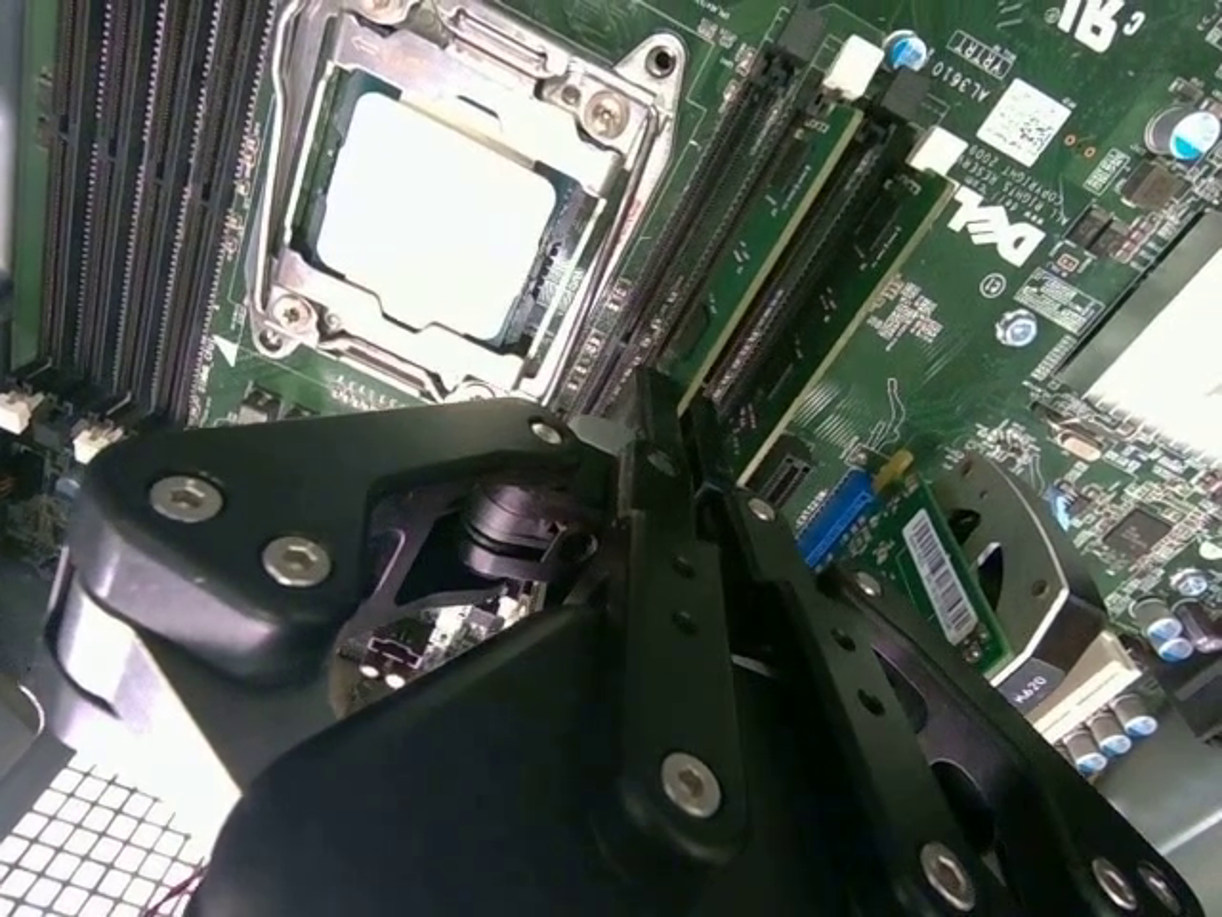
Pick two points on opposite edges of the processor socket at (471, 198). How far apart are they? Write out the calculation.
Actual size ≈ 7.1 cm
Opposite edges: (295, 157), (630, 236)
Size in the image = √((630 − 295)² + (236 − 157)²) = 344 px
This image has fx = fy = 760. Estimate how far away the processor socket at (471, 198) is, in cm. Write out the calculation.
Depth = focal length × actual size ÷ size in the image = 760 × 7.1 ÷ 344 = 15.7 cm
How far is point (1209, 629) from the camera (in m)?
0.188
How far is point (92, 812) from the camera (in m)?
0.192
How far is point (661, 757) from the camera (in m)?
0.064
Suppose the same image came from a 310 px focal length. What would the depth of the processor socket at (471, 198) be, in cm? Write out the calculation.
Depth = focal length × actual size ÷ size in the image = 310 × 7.1 ÷ 344 = 6.4 cm
